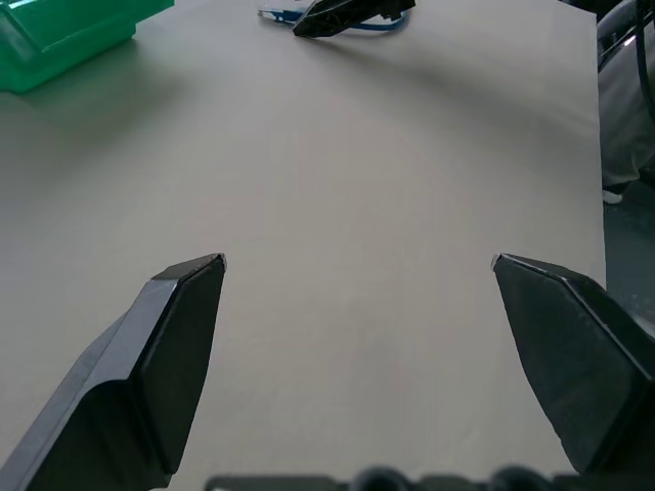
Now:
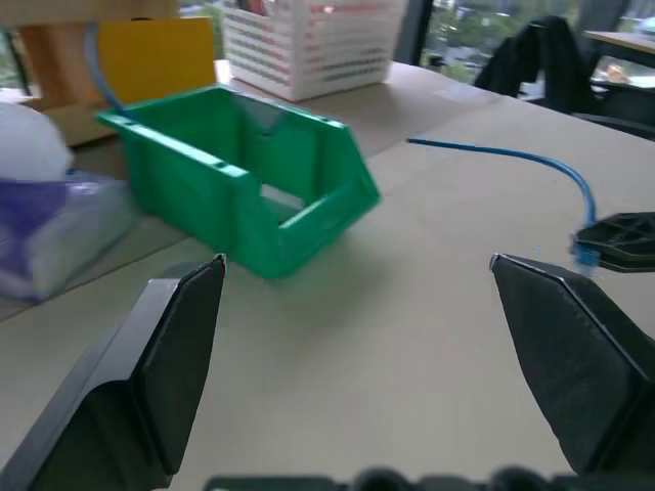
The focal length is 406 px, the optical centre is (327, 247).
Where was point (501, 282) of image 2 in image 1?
on the gripper
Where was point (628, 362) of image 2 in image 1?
on the gripper
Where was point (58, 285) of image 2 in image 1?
out of view
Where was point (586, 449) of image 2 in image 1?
on the gripper
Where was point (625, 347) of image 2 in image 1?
on the gripper
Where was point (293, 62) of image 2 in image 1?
out of view
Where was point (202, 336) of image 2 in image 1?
on the gripper
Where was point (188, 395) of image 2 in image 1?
on the gripper
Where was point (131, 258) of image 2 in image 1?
out of view
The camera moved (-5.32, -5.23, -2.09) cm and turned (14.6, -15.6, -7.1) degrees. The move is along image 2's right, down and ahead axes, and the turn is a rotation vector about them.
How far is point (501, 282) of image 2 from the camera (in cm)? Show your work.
Match in image 1: it moves with the camera, so can't triangulate
Depth by eye: about 10.1 cm
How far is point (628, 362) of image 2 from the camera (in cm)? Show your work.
Match in image 1: it moves with the camera, so can't triangulate
Depth by eye: about 6.2 cm
